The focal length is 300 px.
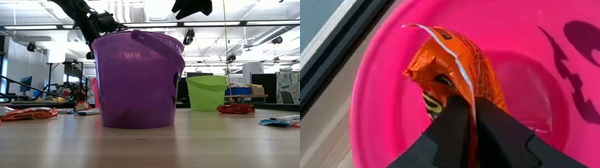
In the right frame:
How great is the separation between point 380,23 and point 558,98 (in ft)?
0.534

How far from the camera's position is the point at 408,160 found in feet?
0.210

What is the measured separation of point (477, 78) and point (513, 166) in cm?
5.2

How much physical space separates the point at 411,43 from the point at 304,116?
152 millimetres

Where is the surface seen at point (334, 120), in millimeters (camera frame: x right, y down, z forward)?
(-101, 31, 258)

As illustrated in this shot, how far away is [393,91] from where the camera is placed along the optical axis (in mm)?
172

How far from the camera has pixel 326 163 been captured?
0.254 m

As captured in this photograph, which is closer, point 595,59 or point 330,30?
point 595,59

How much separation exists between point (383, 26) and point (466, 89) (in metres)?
0.061

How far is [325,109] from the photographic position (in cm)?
26.0

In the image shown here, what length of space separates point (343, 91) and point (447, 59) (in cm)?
17.8

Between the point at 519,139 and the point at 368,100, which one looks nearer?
the point at 519,139

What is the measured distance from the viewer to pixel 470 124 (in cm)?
9.1

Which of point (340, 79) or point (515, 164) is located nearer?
point (515, 164)

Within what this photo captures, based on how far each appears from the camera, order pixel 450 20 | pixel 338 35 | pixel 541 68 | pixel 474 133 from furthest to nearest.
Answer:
pixel 338 35 → pixel 541 68 → pixel 450 20 → pixel 474 133

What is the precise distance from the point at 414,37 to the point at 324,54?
12.7 cm

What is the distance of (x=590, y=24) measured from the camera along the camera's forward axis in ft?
0.506

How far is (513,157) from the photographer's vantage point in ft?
0.215

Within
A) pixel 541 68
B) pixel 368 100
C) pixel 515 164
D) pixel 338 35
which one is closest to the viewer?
pixel 515 164

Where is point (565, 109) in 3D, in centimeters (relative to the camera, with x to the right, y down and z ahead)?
(8.8, 1.9, 22.9)

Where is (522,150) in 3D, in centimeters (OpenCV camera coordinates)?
(1.6, 1.5, 6.9)

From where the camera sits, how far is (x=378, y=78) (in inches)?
5.97

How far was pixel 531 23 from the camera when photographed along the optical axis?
0.184 m
